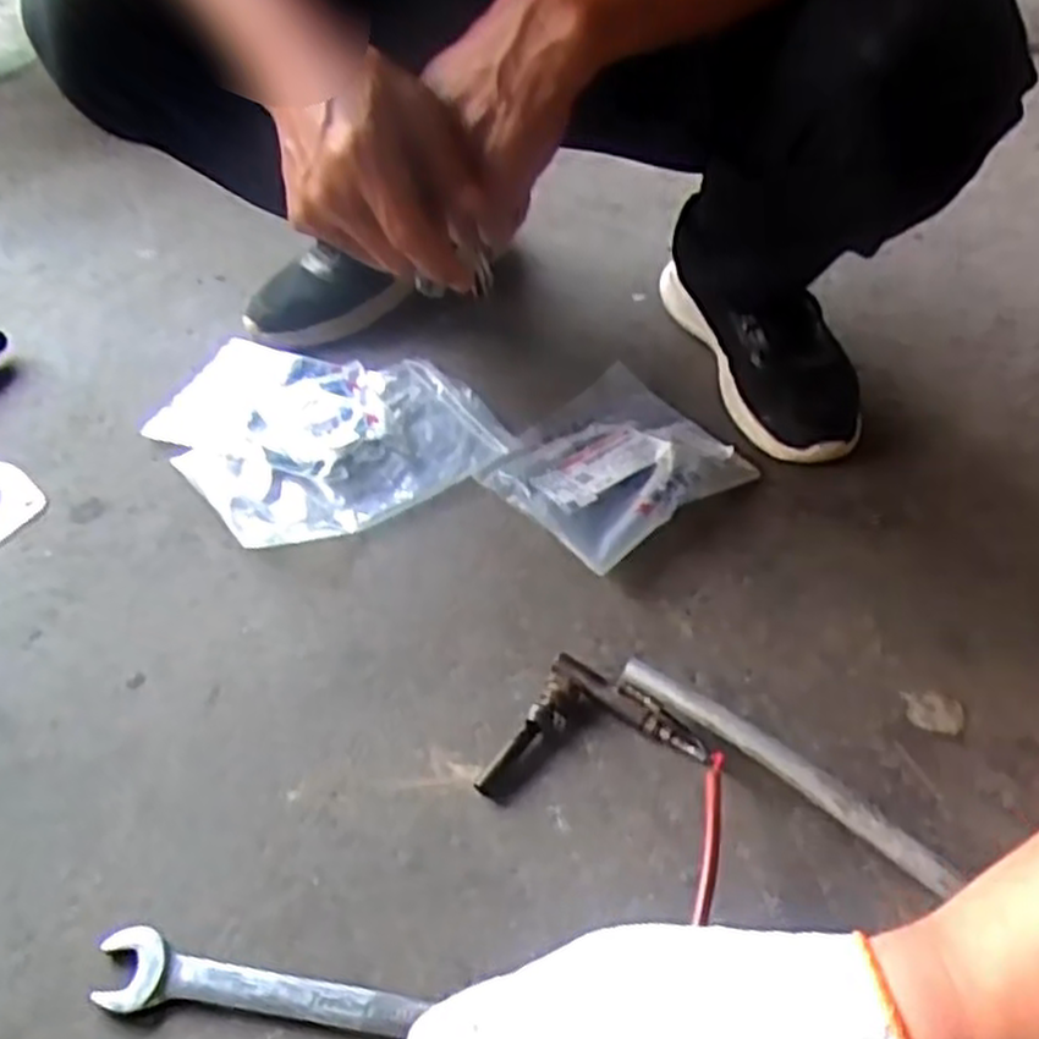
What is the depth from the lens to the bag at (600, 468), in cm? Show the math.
Opposite edges: (476, 478), (759, 471)
Real size across the line of sight: about 22.2 cm
Size in the image = sqrt((759 - 476)^2 + (478 - 471)^2) = 283 px
Focal length: about 970 px
Depth = focal length * real size / size in the image = 970 * 22.2 / 283 = 76.1 cm
